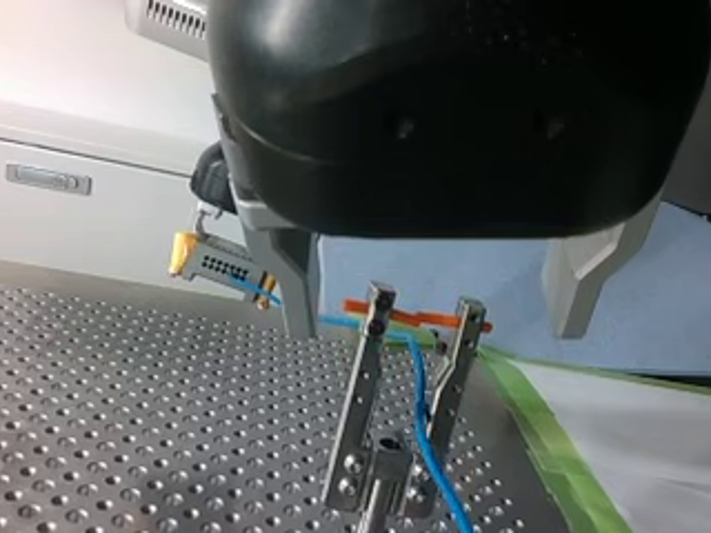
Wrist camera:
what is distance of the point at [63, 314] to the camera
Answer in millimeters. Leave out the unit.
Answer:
526
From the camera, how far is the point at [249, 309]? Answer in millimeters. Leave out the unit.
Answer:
622
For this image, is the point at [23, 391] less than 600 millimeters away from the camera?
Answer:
Yes
